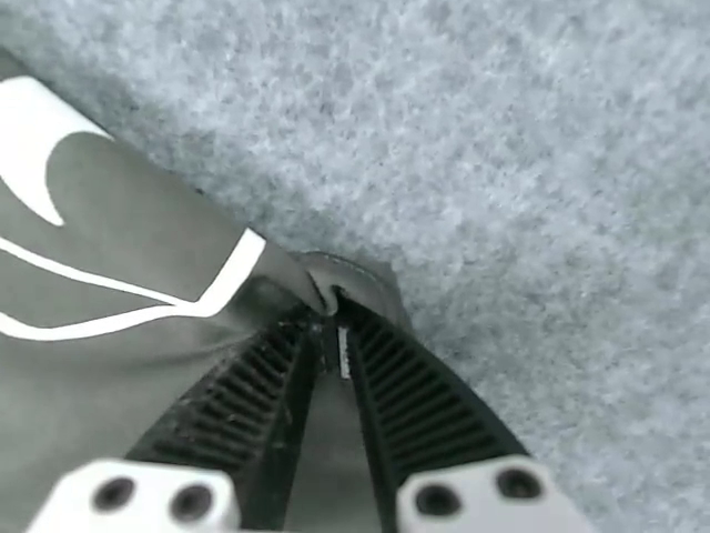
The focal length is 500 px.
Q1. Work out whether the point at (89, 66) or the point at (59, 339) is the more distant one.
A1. point at (59, 339)

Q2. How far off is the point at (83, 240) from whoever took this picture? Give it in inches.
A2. 4.6

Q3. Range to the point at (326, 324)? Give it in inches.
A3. 4.9

